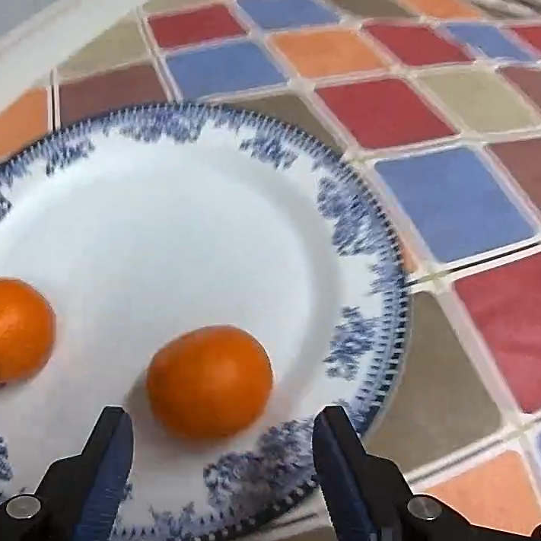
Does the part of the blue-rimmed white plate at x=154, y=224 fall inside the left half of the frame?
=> yes
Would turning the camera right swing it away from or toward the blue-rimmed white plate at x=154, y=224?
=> away from
